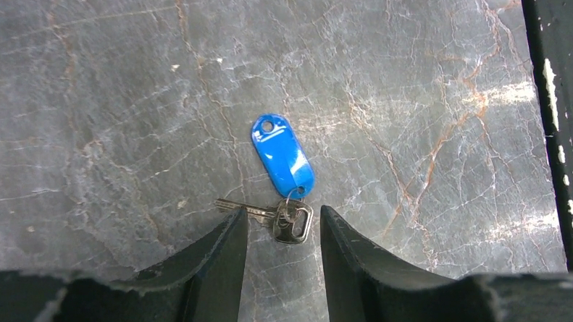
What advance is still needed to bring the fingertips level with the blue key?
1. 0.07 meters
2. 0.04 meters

2. 0.04 meters

